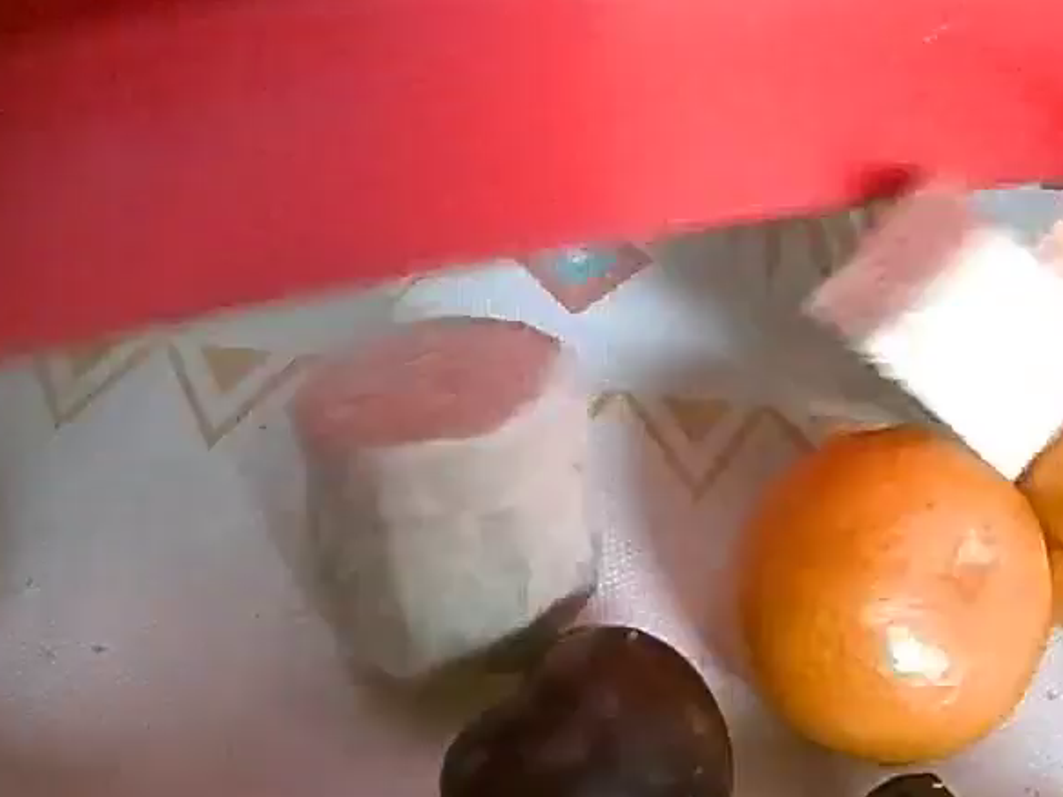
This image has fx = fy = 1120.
Prompt: Which side of the worktop at pixel (57, 686) would I tap, left or right as seen in the image, to move it closer to the cut white-and-pink fruit chunk at pixel (447, 484)?
Response: left

Prompt: If the gripper were lined up over the dark plum at pixel (589, 765) but meant to reach the worktop at pixel (57, 686), which way should it shift in the image, left or right?
Response: left

